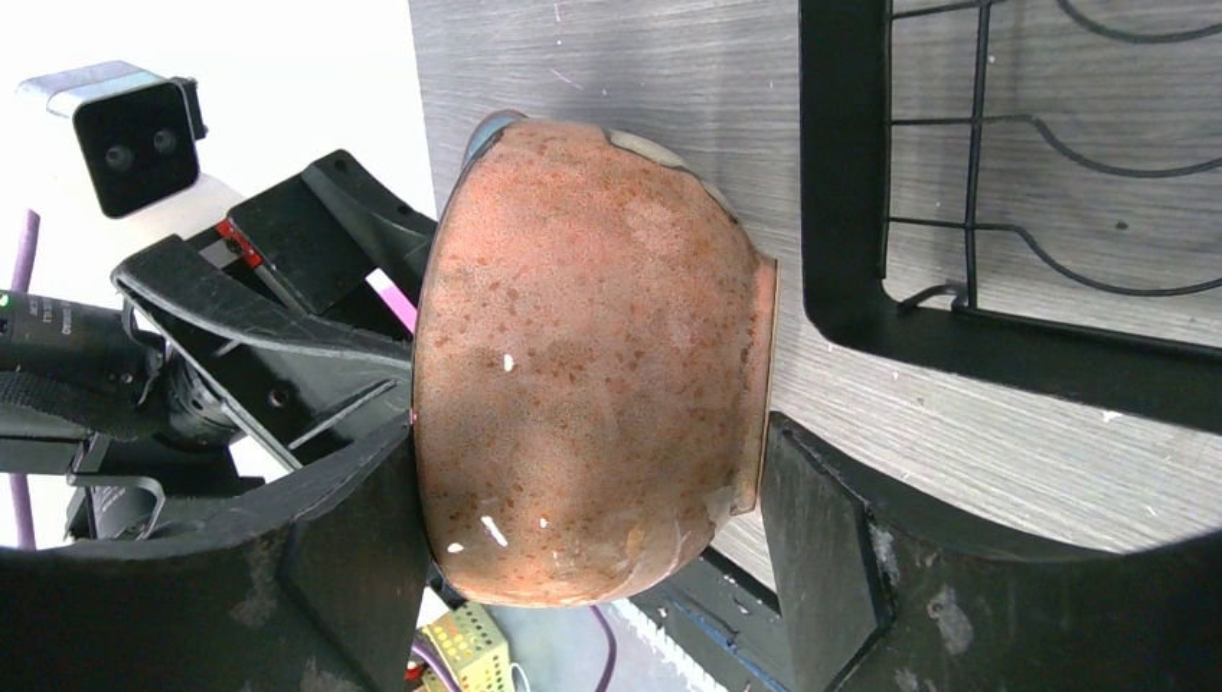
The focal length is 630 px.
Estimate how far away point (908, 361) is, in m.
0.199
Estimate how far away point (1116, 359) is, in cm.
18.3
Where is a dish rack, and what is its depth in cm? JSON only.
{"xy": [1126, 371], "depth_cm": 17.6}
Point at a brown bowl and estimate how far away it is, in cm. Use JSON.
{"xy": [600, 294], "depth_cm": 11.1}
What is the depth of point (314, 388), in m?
0.213
